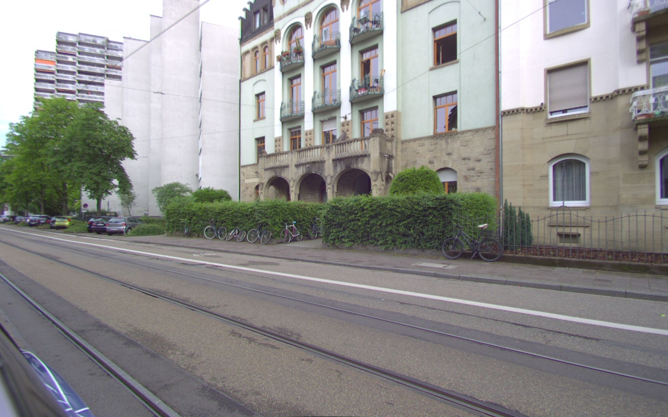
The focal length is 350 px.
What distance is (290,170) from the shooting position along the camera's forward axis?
21.7 m

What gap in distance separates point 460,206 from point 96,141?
33.4m

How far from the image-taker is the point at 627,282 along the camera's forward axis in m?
6.76

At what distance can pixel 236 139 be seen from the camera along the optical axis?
113ft

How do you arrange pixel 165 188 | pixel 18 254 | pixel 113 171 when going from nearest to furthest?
pixel 18 254
pixel 165 188
pixel 113 171

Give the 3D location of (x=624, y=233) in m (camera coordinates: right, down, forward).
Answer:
(10.66, 0.92, 12.51)

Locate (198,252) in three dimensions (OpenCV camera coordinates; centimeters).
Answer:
(-537, 178, 1424)

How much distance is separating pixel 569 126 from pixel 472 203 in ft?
19.1

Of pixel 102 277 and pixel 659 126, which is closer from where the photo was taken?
pixel 102 277

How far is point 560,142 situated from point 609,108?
6.17 feet

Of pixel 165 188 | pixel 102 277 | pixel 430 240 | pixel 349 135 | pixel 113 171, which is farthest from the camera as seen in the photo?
pixel 113 171

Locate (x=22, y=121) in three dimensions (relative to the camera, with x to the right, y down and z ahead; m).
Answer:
(-37.57, -10.29, 42.53)

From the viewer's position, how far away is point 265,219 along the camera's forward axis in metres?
16.7

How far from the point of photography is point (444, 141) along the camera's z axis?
679 inches

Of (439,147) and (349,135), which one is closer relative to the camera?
(439,147)

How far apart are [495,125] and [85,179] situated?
33.7 meters

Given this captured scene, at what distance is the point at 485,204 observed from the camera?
13.0 meters

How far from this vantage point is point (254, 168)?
27358 mm

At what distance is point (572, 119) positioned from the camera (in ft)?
45.6

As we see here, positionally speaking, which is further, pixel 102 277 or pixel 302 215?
pixel 302 215

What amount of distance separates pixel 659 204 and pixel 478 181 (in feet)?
20.4

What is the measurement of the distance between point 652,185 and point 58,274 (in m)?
18.3

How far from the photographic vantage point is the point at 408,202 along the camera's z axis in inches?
468
